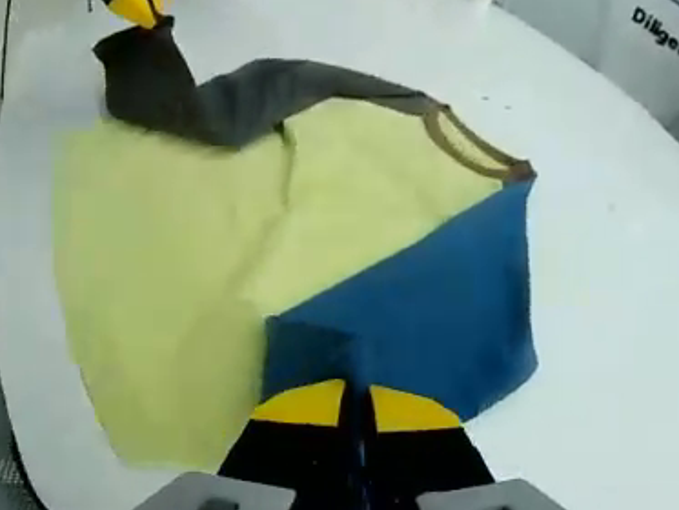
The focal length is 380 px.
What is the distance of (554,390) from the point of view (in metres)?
0.240

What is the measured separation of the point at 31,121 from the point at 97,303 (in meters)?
0.246

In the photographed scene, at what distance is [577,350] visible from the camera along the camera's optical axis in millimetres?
263

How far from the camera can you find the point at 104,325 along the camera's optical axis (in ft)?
0.677

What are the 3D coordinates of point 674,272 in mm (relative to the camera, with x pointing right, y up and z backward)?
(416, -39, -347)

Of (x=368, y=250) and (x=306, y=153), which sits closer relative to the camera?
(x=368, y=250)

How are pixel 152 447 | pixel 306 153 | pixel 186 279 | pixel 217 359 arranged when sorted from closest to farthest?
pixel 152 447 → pixel 217 359 → pixel 186 279 → pixel 306 153

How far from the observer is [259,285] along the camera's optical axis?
24.7 centimetres

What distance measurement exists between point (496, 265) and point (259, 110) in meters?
0.248

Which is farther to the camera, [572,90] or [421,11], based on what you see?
[421,11]

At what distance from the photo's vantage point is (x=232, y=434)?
19.1 centimetres

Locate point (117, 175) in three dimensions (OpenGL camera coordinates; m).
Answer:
(-0.182, 0.059, -0.272)

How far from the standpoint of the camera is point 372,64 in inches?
18.15

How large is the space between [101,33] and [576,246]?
2.182ft

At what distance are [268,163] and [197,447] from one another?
0.225 m

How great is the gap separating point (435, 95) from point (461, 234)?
0.773 ft

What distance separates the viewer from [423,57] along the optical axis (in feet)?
1.673

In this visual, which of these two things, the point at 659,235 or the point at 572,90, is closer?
the point at 659,235

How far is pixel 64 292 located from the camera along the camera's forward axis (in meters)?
0.210

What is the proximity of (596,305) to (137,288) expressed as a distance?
370mm

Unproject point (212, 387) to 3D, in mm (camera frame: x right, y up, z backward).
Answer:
(-72, -77, -203)

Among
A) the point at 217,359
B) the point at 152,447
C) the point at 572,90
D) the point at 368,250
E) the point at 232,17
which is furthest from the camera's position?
the point at 572,90

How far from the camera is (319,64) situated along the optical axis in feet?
1.322
